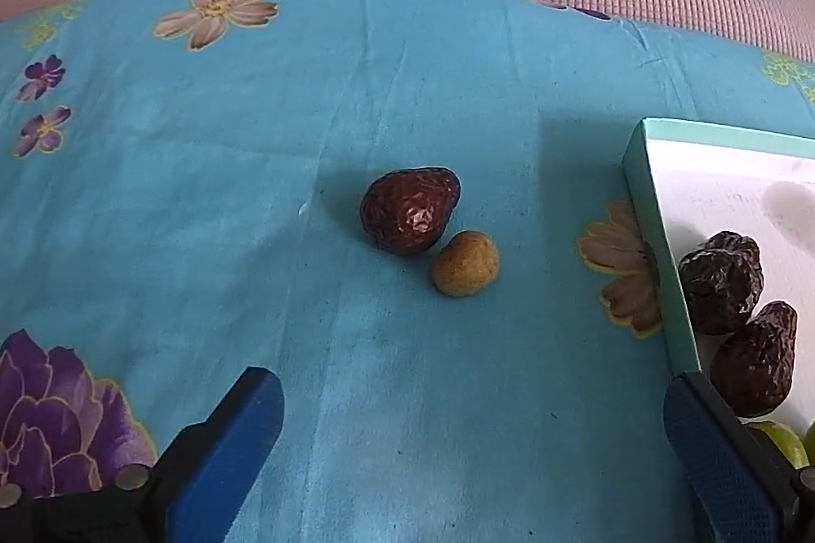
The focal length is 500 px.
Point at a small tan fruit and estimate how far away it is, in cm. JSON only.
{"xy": [465, 264], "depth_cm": 18.1}
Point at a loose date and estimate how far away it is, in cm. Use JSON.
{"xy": [409, 211], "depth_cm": 18.3}
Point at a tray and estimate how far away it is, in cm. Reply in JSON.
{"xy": [656, 243], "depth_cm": 19.0}
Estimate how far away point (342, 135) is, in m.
0.230
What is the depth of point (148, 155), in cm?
21.0
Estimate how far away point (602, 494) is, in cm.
15.0
